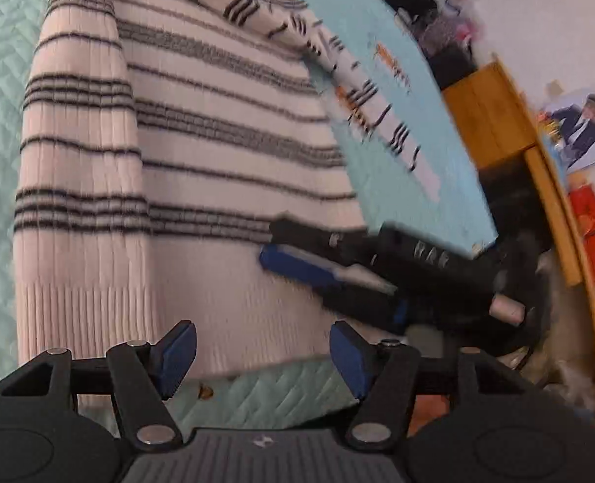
1. I need to know which is nearer the camera, pixel column 426, row 58 or the sweater at column 190, row 142.
sweater at column 190, row 142
2. Range to pixel column 287, row 329, in cm?
25.3
3. If I'm looking through this camera, how far away is pixel column 33, row 251, in cm?
14.2
4. Which of pixel column 533, row 151 and pixel column 251, row 403 is at the greater distance from the camera?
pixel column 533, row 151
5. which of pixel column 489, row 284 and pixel column 420, row 182 does the camera see from farther away
pixel column 420, row 182
6. what's the real distance pixel column 33, row 251 to the sweater at column 190, row 142
Answer in cm.
13.8
